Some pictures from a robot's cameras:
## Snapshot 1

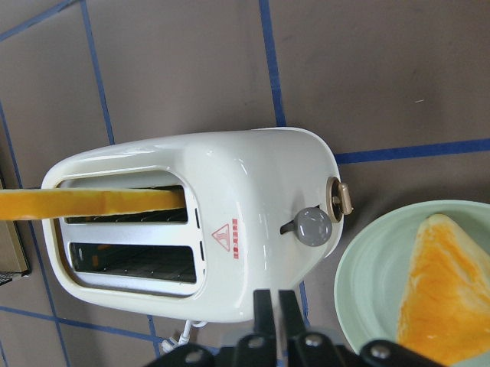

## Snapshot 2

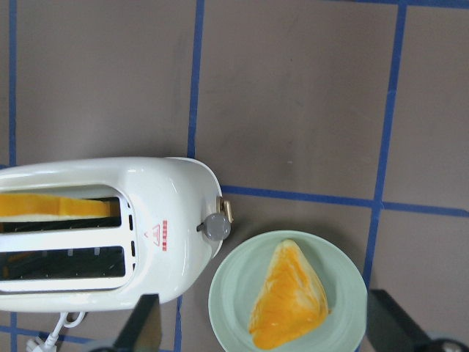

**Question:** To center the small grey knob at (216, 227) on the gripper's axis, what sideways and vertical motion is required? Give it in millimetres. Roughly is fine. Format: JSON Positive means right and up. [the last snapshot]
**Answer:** {"right_mm": -30, "up_mm": 1}

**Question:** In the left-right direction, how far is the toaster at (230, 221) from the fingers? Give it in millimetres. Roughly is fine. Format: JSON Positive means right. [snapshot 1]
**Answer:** {"right_mm": -22}

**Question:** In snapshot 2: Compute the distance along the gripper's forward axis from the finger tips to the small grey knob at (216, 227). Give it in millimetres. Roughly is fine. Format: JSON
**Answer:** {"estimate_mm": 138}

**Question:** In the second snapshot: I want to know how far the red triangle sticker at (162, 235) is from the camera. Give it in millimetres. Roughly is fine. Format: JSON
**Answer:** {"estimate_mm": 278}

